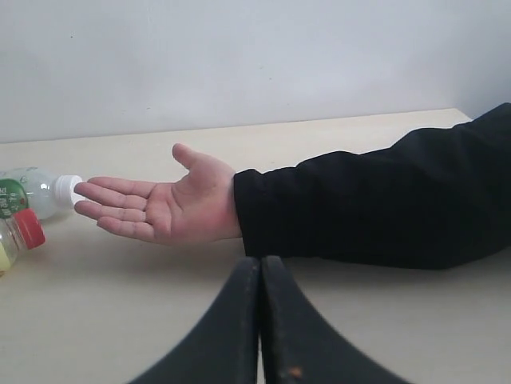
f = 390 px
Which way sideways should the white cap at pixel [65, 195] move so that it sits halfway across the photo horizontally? Right
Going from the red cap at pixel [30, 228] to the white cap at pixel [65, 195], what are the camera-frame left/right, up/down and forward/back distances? Right 9 mm, then up 30 mm, then forward 51 mm
